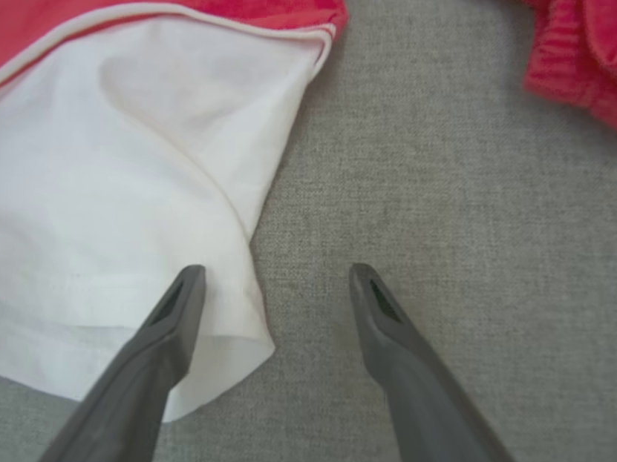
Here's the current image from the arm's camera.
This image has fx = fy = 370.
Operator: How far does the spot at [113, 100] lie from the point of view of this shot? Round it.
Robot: 11 centimetres.
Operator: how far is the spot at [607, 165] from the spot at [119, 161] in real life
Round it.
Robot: 15 centimetres.
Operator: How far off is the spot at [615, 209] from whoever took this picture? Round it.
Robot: 10 centimetres.
